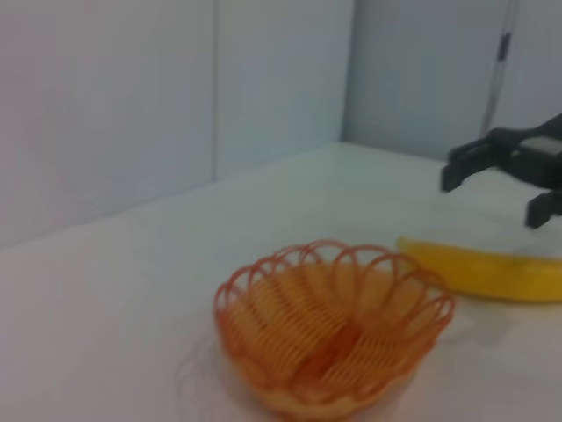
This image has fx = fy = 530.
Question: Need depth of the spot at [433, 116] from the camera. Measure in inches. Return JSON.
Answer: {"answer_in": 36}

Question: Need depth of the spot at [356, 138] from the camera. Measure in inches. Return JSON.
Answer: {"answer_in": 39}

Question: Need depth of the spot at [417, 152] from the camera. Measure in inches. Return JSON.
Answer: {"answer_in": 37}

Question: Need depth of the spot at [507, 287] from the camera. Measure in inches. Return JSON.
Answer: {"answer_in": 17}

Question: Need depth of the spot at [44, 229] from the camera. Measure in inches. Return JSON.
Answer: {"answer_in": 20}

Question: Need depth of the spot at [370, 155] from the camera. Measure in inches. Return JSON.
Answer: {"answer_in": 35}

